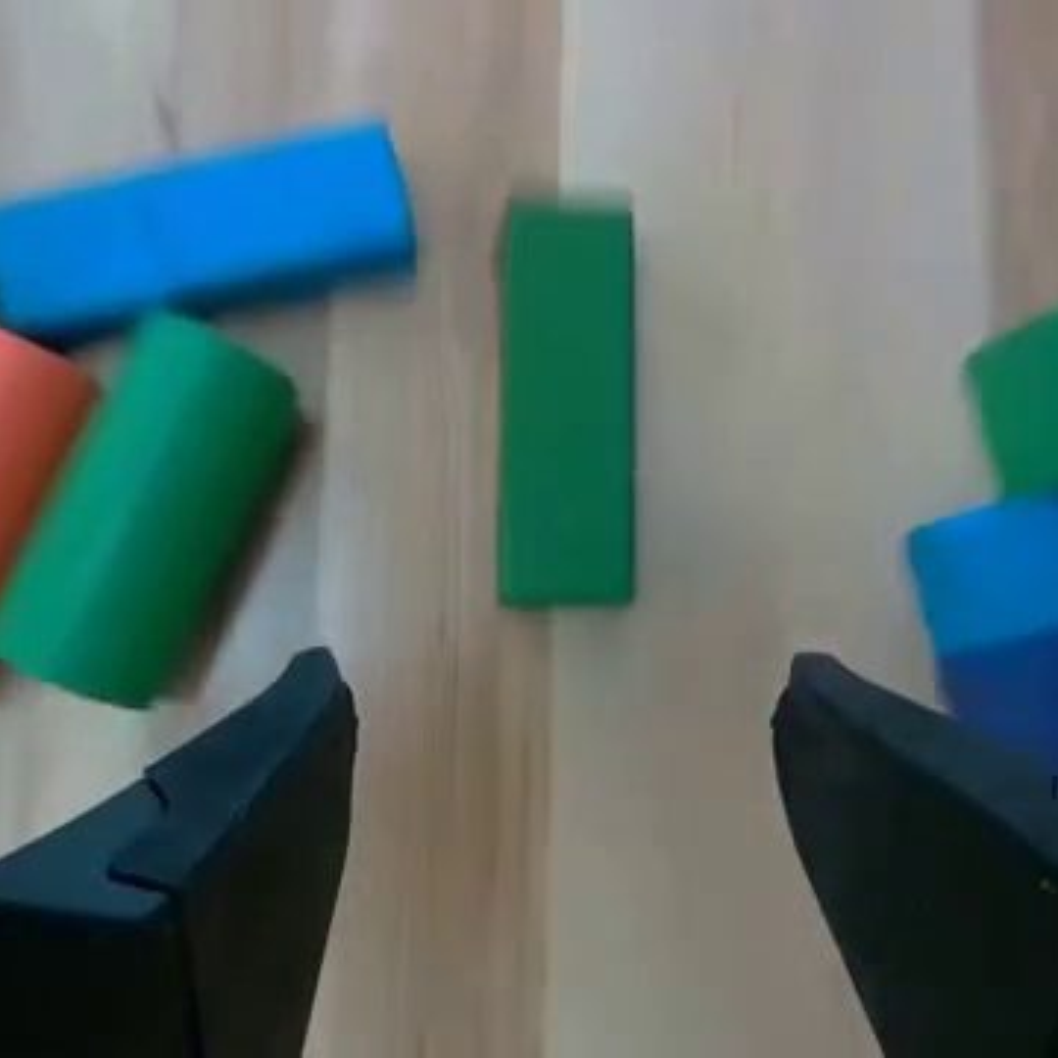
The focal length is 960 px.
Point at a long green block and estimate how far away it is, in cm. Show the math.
Location: (174, 471)
Endpoints: (61, 683), (238, 348)
Size in pixels = √((238 − 61)² + (683 − 348)²) = 379 px
True size ≈ 6.0 cm
Depth = focal length × true size / size in pixels = 960 × 6.0 / 379 = 15.2 cm
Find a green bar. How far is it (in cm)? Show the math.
Location: (565, 515)
Endpoints: (567, 204), (567, 603)
Size in pixels = 603 − 204 = 399 px
True size ≈ 7.5 cm
Depth = focal length × true size / size in pixels = 960 × 7.5 / 399 = 18.0 cm
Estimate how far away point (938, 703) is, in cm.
18.0
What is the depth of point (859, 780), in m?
0.084
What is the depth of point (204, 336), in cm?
15.4
